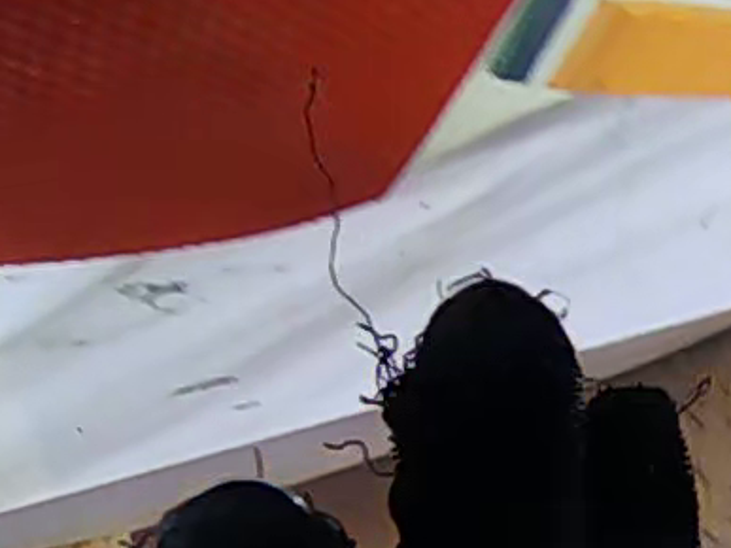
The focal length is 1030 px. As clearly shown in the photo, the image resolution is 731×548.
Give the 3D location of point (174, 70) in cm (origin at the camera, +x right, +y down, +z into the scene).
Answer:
(-2.3, -2.6, 14.5)

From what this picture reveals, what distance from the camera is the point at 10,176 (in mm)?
162

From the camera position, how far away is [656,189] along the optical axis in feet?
0.741

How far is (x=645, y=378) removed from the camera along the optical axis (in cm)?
43.0

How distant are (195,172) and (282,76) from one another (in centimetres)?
2.6

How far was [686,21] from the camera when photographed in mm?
140

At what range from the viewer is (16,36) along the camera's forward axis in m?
0.136

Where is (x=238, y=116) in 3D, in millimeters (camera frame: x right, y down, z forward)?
(-16, -22, 155)

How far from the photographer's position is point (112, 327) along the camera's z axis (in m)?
0.240

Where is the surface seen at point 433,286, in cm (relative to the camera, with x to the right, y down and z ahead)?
(1.7, 0.3, 25.3)

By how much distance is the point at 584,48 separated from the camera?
0.469 feet

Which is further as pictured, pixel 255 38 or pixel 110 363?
pixel 110 363

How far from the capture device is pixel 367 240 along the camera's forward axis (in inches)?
8.78

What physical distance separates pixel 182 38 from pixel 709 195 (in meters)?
0.141

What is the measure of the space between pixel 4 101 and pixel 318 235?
0.259ft

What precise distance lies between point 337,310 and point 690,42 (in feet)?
0.429

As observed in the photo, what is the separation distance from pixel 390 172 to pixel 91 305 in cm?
7.9

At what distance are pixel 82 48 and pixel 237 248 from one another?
3.16 inches

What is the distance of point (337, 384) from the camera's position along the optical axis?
0.315 meters
